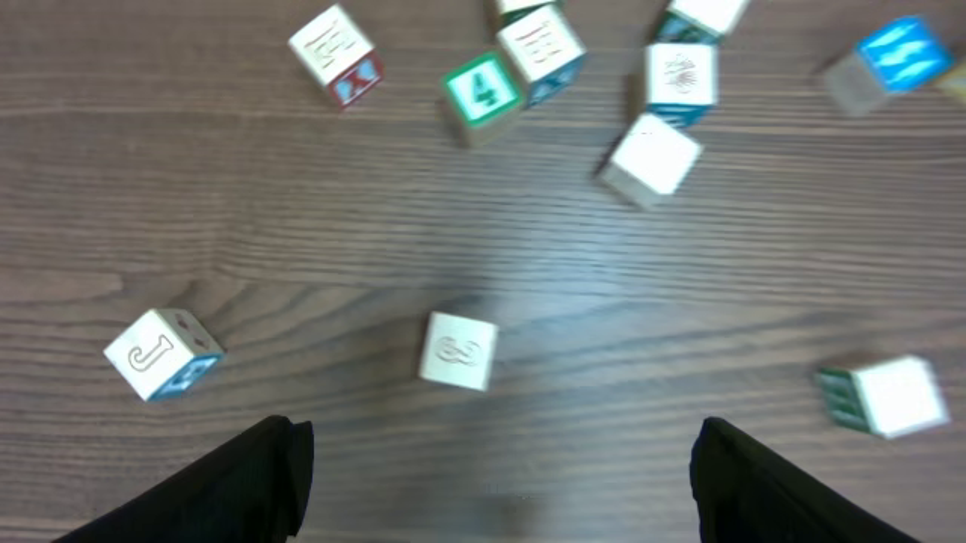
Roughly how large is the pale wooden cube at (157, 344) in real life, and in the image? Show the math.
Real size ≈ 4.0 cm
Edges: (137, 321), (191, 384)
Size in the image = √((191 − 137)² + (384 − 321)²) = 83 px
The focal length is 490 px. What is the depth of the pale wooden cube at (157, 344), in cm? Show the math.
Depth = focal length × real size / size in the image = 490 × 4.0 / 83 = 23.6 cm
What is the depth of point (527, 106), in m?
0.260
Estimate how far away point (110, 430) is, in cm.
24.5
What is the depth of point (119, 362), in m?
0.220
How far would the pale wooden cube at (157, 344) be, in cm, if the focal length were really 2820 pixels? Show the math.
Depth = focal length × real size / size in the image = 2820 × 4.0 / 83 = 135.9 cm
